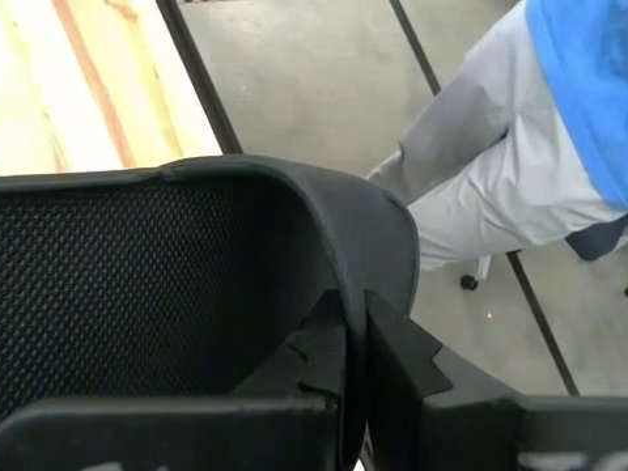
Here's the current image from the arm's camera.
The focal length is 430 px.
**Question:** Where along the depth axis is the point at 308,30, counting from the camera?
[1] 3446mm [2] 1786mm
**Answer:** 2

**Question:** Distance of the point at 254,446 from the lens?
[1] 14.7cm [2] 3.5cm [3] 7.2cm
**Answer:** 2

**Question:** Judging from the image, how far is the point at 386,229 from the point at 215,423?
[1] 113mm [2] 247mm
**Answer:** 1

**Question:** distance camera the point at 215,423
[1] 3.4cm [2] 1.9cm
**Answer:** 1

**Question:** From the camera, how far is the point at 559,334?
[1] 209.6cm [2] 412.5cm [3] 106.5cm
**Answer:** 1

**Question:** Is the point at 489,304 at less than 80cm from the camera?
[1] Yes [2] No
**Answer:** 2

